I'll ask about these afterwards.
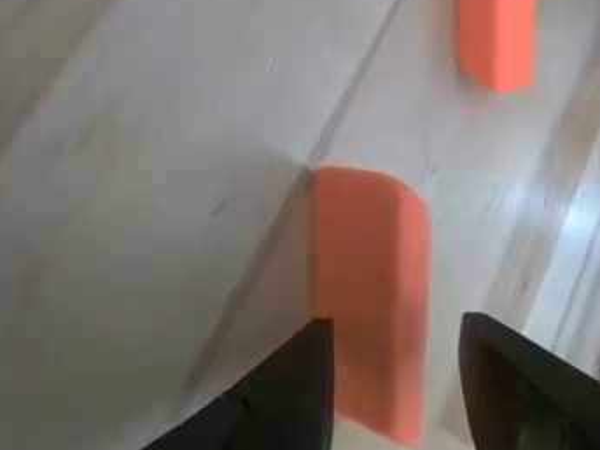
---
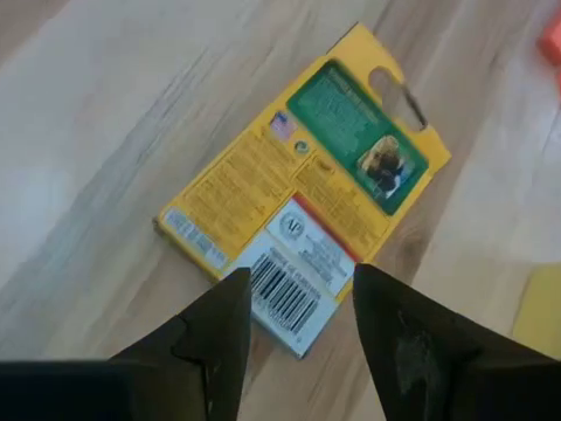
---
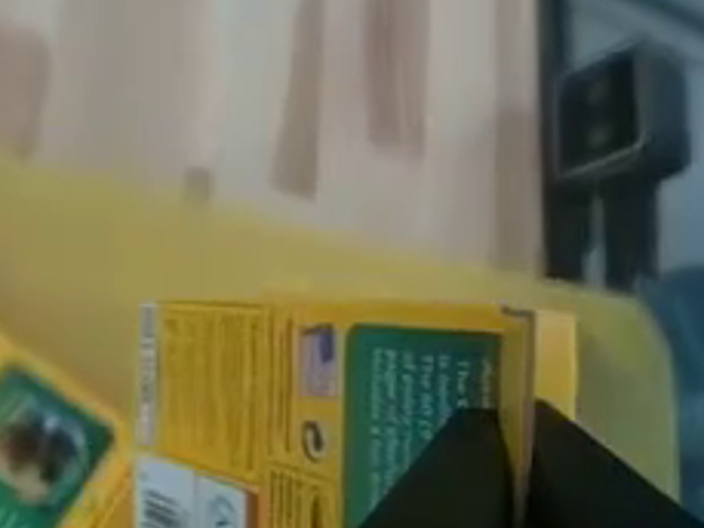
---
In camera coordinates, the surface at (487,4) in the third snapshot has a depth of 399 mm.
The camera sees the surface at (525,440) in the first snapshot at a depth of 74 mm.
